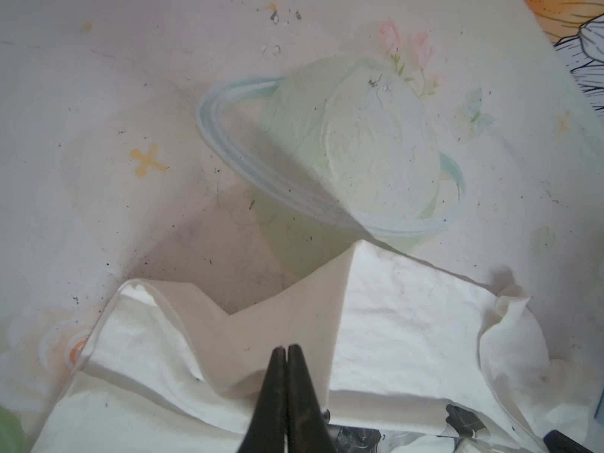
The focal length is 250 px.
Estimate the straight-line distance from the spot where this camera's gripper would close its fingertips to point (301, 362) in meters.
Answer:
0.014

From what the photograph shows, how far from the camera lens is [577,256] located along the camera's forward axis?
38.2 centimetres

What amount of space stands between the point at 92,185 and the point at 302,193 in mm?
151

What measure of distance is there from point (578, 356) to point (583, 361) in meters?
0.017

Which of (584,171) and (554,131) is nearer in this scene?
(554,131)

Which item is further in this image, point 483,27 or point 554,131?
point 554,131

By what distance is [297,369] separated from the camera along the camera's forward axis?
0.266ft

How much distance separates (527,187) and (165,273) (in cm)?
40.9

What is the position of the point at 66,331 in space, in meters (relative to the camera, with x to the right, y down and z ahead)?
(-0.161, 0.067, 0.167)

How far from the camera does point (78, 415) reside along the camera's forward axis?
172 mm

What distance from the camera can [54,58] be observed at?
0.146m

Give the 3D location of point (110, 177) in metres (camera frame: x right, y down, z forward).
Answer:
(-0.130, -0.031, 0.165)

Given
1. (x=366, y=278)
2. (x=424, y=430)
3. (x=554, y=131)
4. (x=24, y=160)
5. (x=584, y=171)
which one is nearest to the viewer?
(x=24, y=160)

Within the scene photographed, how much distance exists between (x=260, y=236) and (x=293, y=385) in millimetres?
142

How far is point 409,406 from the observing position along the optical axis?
0.286 meters

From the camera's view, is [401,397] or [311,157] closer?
[311,157]

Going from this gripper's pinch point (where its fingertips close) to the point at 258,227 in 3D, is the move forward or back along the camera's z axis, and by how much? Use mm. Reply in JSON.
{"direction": "forward", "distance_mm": 111}

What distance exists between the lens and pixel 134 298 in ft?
0.569

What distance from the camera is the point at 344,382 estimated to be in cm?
25.9

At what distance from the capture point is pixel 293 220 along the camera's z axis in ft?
0.713

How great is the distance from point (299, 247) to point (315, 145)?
0.082m

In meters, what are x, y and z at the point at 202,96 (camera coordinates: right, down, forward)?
(-0.072, -0.089, 0.179)

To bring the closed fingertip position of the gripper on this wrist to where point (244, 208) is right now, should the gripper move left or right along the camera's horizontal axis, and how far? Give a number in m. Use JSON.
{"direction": "left", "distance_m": 0.041}

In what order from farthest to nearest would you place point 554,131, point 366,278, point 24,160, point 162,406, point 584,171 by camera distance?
point 584,171 > point 554,131 > point 366,278 > point 162,406 > point 24,160

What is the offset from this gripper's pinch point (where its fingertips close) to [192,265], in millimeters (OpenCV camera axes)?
(-78, -20, 96)

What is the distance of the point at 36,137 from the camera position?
0.147m

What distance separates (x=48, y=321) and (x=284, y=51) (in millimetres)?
247
